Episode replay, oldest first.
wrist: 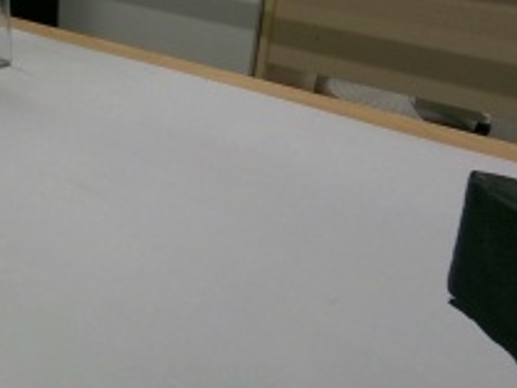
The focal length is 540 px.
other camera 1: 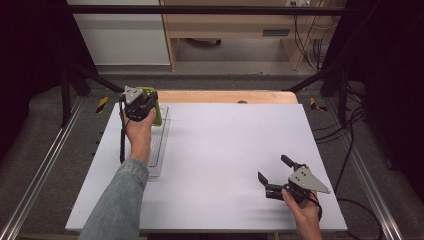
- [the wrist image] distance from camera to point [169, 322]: 22.5 cm.
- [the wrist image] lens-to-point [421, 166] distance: 39.1 cm.
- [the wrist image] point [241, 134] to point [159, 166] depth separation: 6.0 cm.
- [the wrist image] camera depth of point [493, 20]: 135.3 cm.
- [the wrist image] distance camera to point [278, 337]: 22.9 cm.
